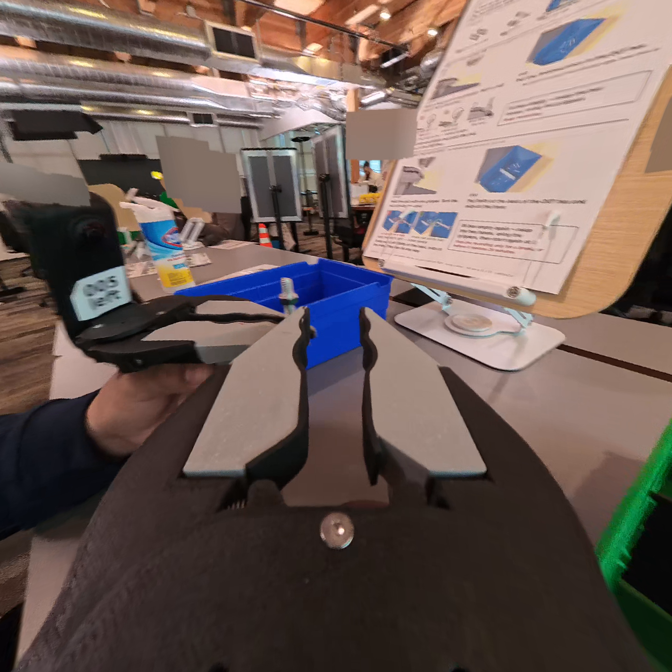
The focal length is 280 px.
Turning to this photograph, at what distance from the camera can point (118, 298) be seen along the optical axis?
216 mm

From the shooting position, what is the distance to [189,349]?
0.16 metres

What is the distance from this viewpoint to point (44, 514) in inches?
9.20

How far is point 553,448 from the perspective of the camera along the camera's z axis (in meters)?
0.26

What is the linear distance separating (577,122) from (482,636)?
43.1 centimetres

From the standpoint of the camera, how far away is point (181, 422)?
7.4 cm

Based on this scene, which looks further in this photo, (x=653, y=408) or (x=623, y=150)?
(x=653, y=408)

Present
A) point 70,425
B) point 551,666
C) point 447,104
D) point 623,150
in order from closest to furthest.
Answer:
point 551,666, point 70,425, point 623,150, point 447,104

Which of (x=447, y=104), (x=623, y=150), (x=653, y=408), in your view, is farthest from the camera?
(x=447, y=104)

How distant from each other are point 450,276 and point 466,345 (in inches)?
5.13

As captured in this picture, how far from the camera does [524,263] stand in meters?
0.30

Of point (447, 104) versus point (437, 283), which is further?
point (447, 104)

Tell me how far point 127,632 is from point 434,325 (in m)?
0.50

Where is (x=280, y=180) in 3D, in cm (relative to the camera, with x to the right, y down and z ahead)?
(-26.4, -73.4, 133.1)

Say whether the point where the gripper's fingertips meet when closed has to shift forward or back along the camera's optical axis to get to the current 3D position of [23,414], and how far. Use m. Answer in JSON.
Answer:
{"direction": "forward", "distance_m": 0.091}

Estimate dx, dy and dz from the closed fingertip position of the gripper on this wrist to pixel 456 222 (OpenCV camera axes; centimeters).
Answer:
(15.9, -13.6, 21.9)

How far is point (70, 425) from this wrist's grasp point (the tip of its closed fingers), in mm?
245

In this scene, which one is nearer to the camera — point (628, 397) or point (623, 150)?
point (623, 150)

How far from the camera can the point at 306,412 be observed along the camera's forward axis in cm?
7.9

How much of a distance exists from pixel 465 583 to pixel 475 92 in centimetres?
52.7

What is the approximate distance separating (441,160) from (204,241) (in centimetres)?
138.4

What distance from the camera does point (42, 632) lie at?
0.04 m

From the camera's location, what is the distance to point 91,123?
4.003 ft

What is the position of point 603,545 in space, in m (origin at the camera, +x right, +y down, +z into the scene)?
(0.103, 0.081, 0.109)

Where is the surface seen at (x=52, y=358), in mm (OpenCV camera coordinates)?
(-2162, 169, 2148)

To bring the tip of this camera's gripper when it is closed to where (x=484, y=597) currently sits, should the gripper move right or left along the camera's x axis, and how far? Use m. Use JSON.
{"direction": "right", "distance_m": 0.023}

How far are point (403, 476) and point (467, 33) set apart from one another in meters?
0.62
